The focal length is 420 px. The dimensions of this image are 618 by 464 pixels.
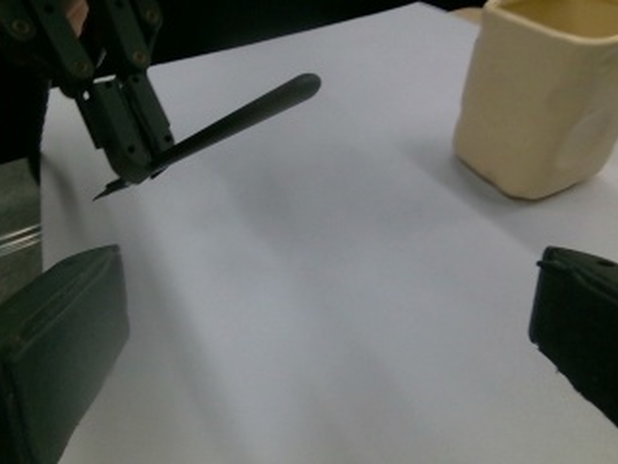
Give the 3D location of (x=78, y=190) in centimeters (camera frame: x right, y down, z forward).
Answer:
(-17.9, -3.2, 31.6)

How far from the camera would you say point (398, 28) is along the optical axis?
0.517m

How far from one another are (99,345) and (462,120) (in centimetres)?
28.4

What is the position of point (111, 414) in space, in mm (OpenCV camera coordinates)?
(-94, 87, 194)

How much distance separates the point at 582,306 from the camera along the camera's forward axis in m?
0.079

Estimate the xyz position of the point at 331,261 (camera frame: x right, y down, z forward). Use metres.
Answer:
(0.013, 0.018, 0.257)

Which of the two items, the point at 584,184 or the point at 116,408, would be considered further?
the point at 584,184

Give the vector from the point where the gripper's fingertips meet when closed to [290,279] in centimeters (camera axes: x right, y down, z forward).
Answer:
(-1.4, 2.2, 13.6)

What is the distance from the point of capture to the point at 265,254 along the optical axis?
26.3 centimetres

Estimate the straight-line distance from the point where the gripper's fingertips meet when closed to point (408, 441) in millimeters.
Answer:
118

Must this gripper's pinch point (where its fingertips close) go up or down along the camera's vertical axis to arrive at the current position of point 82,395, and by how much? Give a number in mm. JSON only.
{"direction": "down", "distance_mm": 22}

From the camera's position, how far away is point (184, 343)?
220 millimetres

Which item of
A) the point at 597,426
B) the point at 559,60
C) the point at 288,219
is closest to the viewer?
the point at 597,426

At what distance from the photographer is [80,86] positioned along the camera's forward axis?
157 millimetres

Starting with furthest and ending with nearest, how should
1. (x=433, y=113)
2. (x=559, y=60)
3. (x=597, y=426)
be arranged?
(x=433, y=113)
(x=559, y=60)
(x=597, y=426)

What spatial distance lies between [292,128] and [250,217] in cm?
11.4

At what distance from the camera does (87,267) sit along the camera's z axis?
75mm

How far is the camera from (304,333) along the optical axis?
0.223 m

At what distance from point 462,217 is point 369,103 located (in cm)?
16.0

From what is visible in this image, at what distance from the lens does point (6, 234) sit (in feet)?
3.930

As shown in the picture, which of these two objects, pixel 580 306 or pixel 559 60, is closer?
pixel 580 306

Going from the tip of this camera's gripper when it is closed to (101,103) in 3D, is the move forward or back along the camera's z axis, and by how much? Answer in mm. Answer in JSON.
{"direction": "forward", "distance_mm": 46}

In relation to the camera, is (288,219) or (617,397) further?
(288,219)

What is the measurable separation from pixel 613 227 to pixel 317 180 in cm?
19.2

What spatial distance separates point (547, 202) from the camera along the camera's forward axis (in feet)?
0.944

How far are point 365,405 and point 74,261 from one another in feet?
0.514

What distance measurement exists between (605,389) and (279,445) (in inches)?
5.61
